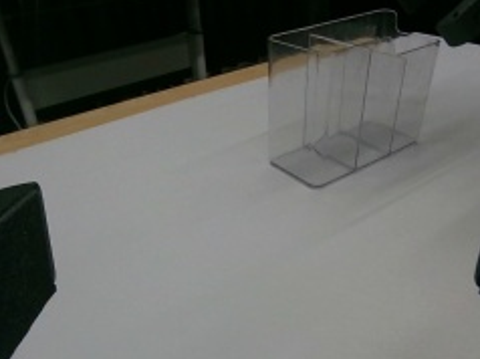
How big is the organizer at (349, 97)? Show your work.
Real span ≈ 12.8 cm
Edges: (353, 17), (353, 170)
Apparent span = 170 - 17 = 153 px
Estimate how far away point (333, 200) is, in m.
0.328
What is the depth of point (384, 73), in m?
0.319
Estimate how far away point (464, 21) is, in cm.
26.5
